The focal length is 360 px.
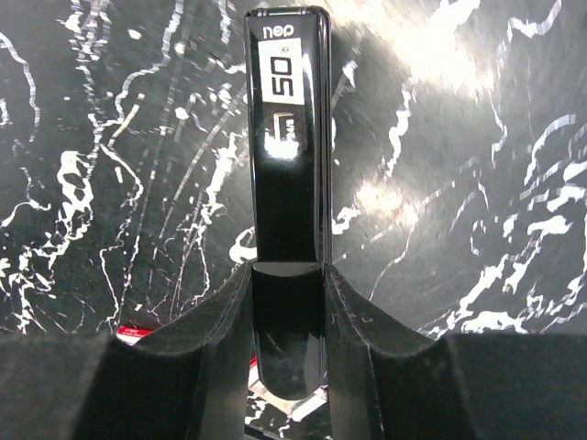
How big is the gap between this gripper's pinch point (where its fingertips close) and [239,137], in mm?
107

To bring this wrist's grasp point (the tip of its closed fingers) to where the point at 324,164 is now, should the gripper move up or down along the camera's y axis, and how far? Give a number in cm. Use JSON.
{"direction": "up", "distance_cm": 4.0}

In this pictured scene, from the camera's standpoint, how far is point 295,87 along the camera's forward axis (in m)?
0.113

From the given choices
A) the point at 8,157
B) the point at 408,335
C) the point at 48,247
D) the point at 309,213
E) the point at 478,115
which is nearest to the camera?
the point at 408,335

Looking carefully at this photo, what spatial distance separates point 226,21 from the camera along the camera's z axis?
194 mm

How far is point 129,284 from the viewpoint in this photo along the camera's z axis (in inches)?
11.22

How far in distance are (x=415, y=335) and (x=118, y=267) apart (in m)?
0.260

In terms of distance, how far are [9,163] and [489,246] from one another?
13.07 inches

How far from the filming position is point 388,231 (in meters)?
0.235

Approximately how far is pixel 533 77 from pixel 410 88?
6.2 cm

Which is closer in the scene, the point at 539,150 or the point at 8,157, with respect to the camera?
the point at 539,150

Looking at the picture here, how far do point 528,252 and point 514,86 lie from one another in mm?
105

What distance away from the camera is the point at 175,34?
0.200 meters

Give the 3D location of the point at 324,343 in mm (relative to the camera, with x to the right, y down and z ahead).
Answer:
(12, 46, 138)

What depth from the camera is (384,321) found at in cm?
8.6

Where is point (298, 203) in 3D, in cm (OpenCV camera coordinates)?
(0.2, -0.7, 12.4)

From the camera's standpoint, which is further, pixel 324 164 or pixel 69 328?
pixel 69 328

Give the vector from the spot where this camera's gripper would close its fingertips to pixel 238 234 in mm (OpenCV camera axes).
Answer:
(-37, -12, 102)

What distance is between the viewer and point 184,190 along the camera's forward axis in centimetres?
24.2

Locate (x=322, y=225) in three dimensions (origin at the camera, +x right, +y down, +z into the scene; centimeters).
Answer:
(1.0, 0.0, 12.8)

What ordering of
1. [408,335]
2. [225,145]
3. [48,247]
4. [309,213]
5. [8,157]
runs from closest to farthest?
[408,335]
[309,213]
[225,145]
[8,157]
[48,247]

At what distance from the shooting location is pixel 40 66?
218 millimetres

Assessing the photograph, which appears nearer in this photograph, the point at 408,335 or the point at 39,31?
the point at 408,335

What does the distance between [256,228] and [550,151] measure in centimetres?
17.9

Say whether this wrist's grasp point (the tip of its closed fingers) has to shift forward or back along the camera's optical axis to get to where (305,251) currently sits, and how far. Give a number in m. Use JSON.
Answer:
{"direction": "back", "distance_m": 0.020}

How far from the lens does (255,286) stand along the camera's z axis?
0.426 feet

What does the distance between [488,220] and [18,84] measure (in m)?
0.307
